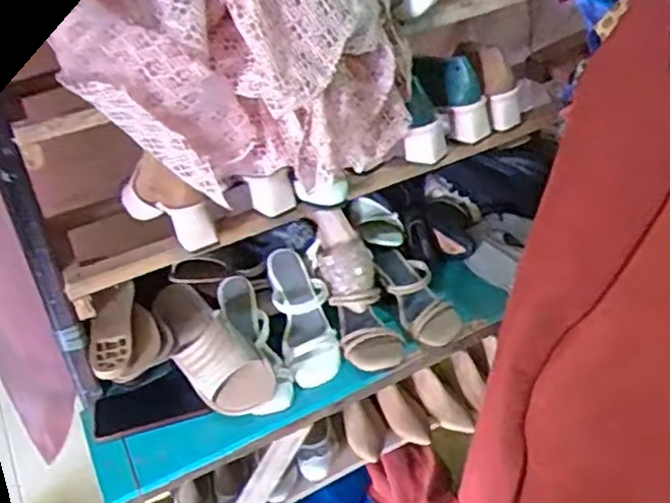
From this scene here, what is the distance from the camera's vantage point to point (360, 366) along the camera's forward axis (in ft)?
3.17

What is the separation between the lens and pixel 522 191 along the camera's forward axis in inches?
45.99

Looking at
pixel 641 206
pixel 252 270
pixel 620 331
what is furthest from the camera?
pixel 252 270

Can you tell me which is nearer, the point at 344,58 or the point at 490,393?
the point at 344,58

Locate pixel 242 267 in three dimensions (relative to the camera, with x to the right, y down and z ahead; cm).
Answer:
(-15.1, 2.6, 109.6)

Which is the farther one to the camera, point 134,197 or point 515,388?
point 515,388

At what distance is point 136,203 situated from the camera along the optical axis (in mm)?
939

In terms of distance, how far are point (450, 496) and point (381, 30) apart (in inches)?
34.98

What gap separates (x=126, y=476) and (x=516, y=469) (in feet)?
2.16

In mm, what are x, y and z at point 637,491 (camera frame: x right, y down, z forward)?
(458, 363, 1010)

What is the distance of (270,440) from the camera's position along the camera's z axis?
93.2cm

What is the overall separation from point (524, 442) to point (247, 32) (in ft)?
2.68

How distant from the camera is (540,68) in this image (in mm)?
1159

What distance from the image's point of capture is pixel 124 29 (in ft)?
2.13

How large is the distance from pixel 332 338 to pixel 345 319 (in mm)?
35

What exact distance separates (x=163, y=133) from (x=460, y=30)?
0.74m

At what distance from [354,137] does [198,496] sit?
740 millimetres

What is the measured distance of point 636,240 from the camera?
850 millimetres

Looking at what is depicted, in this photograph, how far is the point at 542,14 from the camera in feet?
4.34

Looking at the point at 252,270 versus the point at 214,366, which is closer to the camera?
the point at 214,366

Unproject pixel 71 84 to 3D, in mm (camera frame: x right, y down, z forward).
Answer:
(-263, -167, 666)

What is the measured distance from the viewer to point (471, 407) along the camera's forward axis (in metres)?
1.31

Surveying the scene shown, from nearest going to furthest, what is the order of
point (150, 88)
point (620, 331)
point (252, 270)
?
1. point (150, 88)
2. point (620, 331)
3. point (252, 270)
